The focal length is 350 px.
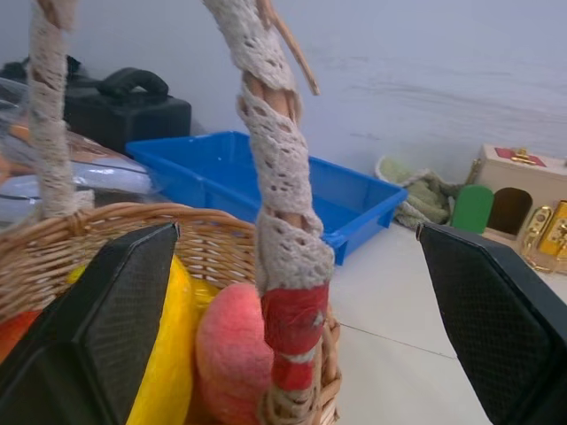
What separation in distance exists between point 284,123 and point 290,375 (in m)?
0.079

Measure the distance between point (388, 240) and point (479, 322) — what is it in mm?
442

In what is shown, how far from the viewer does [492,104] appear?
0.567 metres

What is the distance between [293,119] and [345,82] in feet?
1.874

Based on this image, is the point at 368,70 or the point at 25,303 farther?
the point at 368,70

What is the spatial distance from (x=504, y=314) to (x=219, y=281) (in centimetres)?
22.4

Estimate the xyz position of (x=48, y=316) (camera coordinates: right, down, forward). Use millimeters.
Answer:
(-39, 18, 58)

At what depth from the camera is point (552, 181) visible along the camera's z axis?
457 millimetres

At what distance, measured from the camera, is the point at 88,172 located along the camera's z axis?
0.391m

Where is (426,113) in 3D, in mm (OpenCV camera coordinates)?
(254, -170, 600)

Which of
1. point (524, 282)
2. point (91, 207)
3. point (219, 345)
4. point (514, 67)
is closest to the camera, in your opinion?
point (524, 282)

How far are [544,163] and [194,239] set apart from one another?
49.2 cm

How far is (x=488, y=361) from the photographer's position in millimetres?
69

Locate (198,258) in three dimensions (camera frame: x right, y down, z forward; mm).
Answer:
(-63, 36, 272)

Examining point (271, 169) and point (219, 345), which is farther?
point (219, 345)

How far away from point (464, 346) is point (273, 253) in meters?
0.051

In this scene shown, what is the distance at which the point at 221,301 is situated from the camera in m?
0.187

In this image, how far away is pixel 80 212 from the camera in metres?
0.229

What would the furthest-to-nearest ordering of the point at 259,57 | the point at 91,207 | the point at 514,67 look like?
the point at 514,67
the point at 91,207
the point at 259,57

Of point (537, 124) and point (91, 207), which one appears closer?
point (91, 207)

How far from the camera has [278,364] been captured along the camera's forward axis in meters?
0.112

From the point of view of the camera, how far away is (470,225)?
19.69 inches

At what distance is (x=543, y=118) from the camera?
1.811 feet
